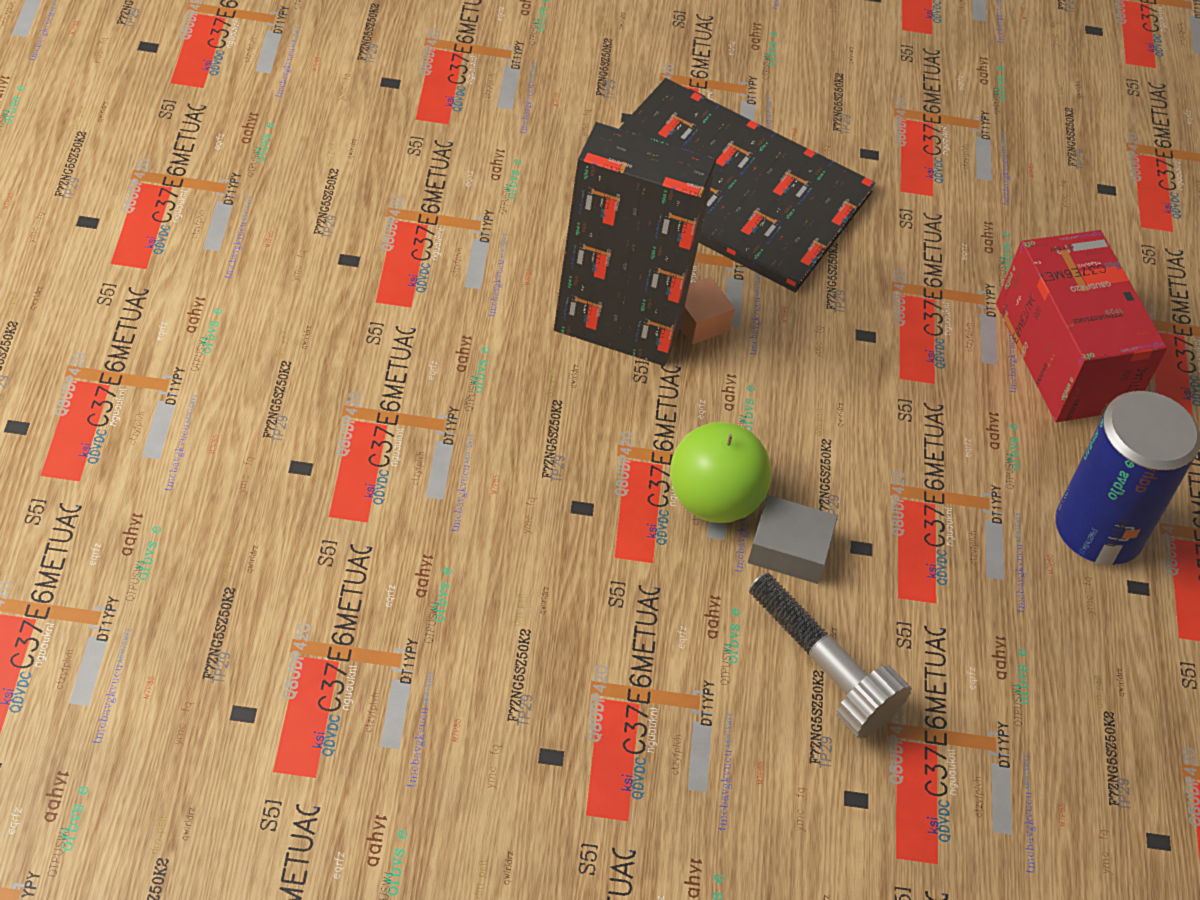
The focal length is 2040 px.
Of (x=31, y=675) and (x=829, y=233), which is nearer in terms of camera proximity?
(x=31, y=675)

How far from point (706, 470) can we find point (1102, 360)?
0.310 m

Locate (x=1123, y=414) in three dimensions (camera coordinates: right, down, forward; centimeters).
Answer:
(35.0, -2.4, 136.5)

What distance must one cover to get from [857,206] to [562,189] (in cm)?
23.3

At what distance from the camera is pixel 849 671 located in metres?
1.324

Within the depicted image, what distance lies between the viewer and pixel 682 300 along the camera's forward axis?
1.474m

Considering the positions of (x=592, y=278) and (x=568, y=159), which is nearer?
(x=592, y=278)

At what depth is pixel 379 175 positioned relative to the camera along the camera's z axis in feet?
5.218

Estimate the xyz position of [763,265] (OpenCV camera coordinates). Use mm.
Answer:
(125, -141, 1563)

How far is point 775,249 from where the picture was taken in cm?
157.4

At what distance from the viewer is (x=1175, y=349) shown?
61.91 inches

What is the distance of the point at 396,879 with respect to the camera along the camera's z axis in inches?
48.72

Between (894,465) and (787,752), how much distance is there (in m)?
0.256

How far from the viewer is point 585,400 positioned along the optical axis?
1.478m

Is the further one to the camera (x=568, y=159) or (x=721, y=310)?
(x=568, y=159)

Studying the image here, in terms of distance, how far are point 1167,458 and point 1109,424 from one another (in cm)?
4.4

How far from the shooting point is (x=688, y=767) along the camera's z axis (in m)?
1.306
